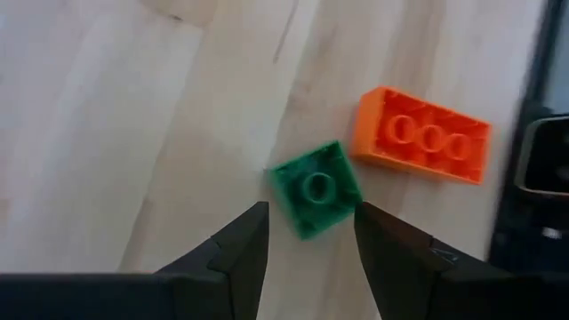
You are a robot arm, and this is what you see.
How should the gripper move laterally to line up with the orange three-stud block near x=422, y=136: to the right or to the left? right
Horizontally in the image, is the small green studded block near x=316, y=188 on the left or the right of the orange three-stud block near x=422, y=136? left
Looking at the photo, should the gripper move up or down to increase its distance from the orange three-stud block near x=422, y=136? down
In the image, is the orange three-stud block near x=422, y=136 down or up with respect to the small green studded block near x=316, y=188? up
